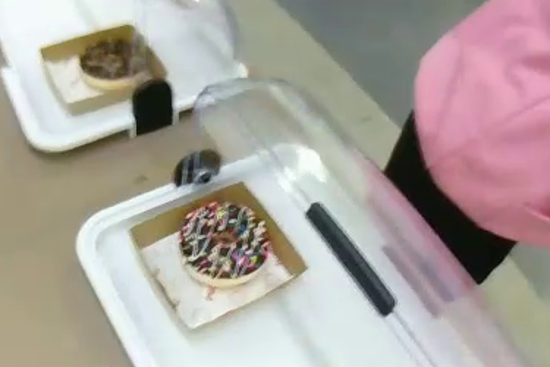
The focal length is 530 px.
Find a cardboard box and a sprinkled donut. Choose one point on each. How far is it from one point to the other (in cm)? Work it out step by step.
Cardboard box: at (153, 231), depth ≈ 54.9 cm
Sprinkled donut: at (225, 244), depth ≈ 53.4 cm
Gap in the image plane ≈ 7.7 cm
Depth gap = 54.9 − 53.4 = 1.5 cm
Total distance = √(gap in the image plane² + depth gap²) = √(7.7² + 1.5²) = 7.8 cm
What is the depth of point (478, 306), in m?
0.38
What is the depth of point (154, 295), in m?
0.52
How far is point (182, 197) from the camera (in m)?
0.58
